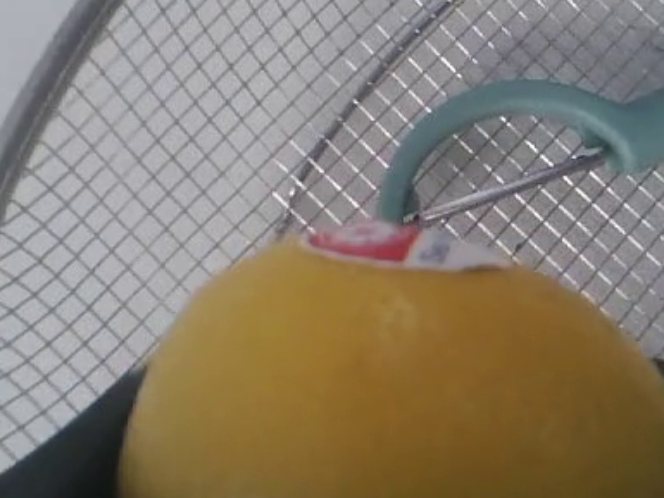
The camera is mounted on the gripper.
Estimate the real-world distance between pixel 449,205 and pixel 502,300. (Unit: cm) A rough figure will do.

Around 14 cm.

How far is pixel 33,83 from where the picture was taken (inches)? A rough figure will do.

Around 6 in.

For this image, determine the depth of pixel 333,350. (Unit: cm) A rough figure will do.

Around 8 cm.

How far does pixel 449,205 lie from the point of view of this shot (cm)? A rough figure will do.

Around 23 cm.

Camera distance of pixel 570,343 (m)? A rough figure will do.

Around 0.09 m.

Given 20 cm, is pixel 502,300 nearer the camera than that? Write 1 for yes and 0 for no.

1

